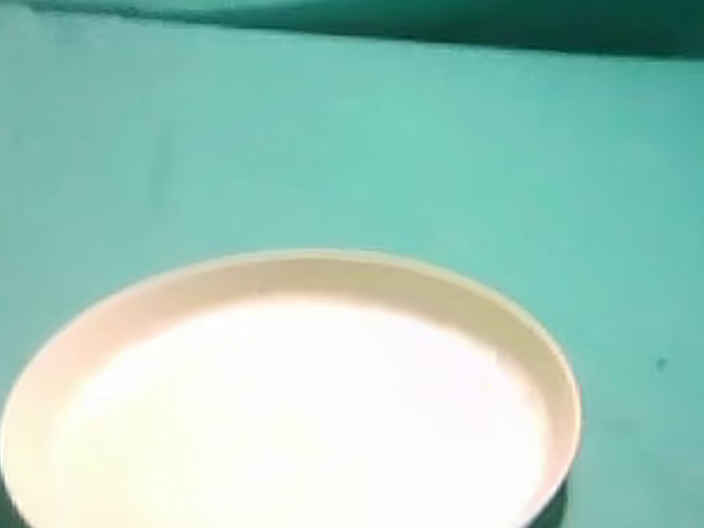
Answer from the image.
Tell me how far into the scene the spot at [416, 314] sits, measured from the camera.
That's 45 centimetres.
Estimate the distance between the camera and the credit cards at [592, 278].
I don't see the credit cards anywhere in the frame.
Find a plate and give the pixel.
[287, 431]
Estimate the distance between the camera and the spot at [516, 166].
I'd estimate 56 centimetres.
